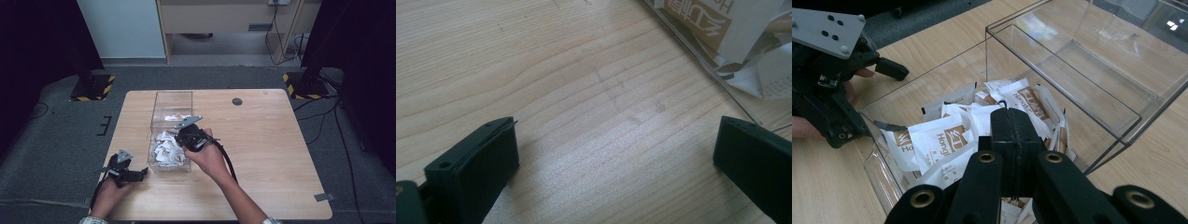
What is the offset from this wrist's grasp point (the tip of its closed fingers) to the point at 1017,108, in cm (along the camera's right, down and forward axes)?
(1.9, -1.1, 9.2)

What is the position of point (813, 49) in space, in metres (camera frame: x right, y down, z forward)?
(-0.149, -0.052, 0.170)

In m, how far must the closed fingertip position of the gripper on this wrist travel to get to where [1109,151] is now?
0.079

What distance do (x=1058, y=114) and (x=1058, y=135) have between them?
0.073 ft

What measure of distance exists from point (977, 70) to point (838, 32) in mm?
130

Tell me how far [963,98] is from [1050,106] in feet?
0.311

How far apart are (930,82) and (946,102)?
3.4 cm

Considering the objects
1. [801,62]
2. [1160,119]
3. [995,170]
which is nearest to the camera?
[995,170]

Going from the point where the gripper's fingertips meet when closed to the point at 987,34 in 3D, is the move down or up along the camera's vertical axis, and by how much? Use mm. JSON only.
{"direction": "up", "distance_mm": 81}

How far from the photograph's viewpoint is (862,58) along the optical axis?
0.805 feet

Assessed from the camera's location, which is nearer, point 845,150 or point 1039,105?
point 1039,105

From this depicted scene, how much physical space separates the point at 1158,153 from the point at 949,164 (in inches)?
9.78

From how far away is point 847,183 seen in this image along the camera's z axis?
0.226 metres

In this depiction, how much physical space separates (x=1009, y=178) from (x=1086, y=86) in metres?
0.122

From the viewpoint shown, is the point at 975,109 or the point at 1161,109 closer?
the point at 1161,109

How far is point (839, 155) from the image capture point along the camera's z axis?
0.243 m

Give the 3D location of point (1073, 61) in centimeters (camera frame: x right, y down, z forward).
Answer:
(13.5, -8.1, 32.4)

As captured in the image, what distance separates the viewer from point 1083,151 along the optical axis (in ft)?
0.774

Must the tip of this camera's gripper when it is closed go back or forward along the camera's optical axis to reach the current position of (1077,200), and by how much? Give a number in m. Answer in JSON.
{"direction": "back", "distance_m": 0.060}

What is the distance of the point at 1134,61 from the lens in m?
0.290

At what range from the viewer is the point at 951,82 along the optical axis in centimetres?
20.8

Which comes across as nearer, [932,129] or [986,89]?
[932,129]

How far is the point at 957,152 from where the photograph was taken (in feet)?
0.538

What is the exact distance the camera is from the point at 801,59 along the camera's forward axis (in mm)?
170

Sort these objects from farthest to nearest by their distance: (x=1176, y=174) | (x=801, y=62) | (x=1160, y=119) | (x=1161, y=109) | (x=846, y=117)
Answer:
(x=1160, y=119)
(x=1176, y=174)
(x=846, y=117)
(x=801, y=62)
(x=1161, y=109)

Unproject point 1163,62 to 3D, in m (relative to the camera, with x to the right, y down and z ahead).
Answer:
(0.223, -0.064, 0.259)

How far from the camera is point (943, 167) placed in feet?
0.523
